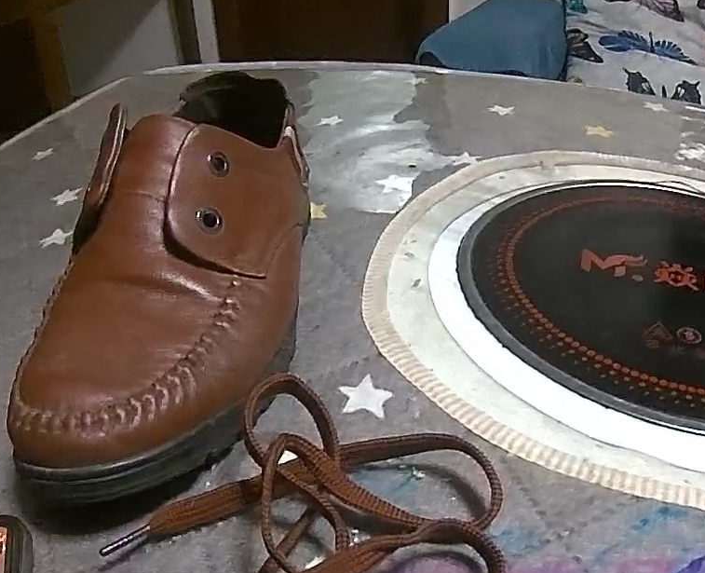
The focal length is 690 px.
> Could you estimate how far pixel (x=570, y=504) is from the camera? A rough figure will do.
Pixel (x=570, y=504) sits about 21 centimetres away.
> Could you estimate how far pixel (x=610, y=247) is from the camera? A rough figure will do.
Pixel (x=610, y=247) sits about 37 centimetres away.
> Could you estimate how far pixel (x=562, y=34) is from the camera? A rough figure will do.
Pixel (x=562, y=34) sits about 170 centimetres away.
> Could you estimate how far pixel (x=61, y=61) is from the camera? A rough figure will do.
Pixel (x=61, y=61) sits about 187 centimetres away.
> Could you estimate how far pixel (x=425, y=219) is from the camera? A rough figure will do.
Pixel (x=425, y=219) sits about 40 centimetres away.
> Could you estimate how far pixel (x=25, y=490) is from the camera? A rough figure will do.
Pixel (x=25, y=490) sits about 24 centimetres away.
